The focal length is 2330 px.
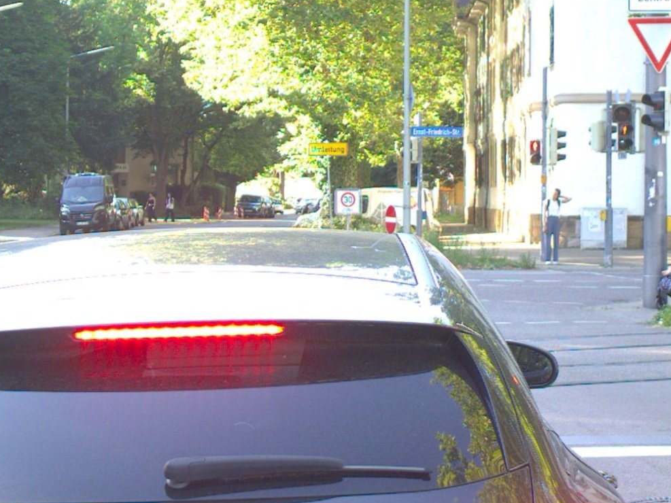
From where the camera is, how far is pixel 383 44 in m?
66.3

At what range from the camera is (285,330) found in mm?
4223

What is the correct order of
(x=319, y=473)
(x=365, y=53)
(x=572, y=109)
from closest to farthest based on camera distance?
(x=319, y=473) → (x=572, y=109) → (x=365, y=53)

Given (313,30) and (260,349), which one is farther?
(313,30)

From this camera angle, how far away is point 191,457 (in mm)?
3877

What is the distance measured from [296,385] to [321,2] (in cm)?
6204

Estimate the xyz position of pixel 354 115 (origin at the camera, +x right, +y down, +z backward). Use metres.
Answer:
(0.50, -3.58, -62.02)

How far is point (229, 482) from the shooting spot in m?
3.82

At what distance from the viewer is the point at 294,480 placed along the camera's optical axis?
3.85 meters

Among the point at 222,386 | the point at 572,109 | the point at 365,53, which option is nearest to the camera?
the point at 222,386

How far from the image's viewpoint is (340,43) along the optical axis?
213ft

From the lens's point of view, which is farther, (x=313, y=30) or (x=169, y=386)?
(x=313, y=30)

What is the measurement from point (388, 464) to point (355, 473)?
9 centimetres

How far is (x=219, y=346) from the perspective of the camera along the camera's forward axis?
409 centimetres

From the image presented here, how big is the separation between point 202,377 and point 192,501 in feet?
1.44

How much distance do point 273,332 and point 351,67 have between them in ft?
200

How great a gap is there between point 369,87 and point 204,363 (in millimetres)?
59038

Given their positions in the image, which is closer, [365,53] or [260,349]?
[260,349]

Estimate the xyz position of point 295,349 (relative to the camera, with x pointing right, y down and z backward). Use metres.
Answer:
(-0.07, 0.17, -4.07)

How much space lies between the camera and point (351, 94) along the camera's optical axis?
62769 mm

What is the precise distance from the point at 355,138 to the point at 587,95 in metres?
10.5

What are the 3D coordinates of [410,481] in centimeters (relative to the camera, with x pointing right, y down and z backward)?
(12, 38, -389)

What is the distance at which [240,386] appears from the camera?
4.12 metres
